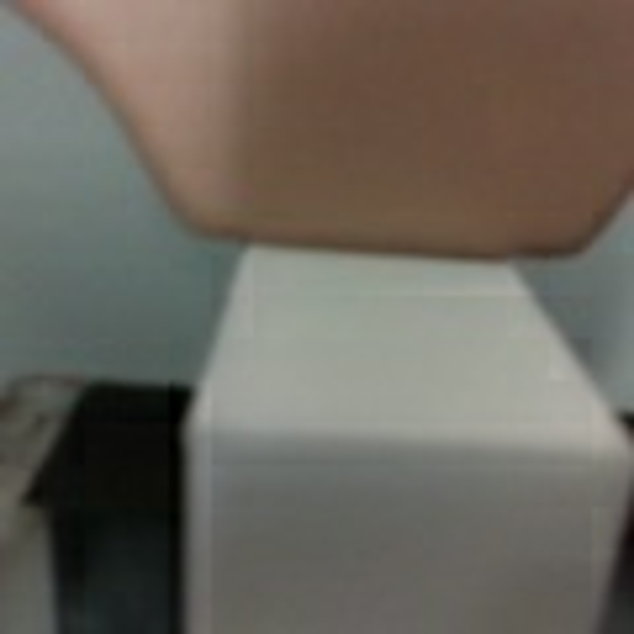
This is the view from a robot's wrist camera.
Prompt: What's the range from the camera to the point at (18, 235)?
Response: 12.3 cm

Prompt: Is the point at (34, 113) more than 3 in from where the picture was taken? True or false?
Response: True

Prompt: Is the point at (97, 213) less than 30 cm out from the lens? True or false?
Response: True

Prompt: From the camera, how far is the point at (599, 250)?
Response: 12.9 cm

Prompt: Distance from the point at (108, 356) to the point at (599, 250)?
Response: 8.2 cm

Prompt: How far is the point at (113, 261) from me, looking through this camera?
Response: 12.6 cm

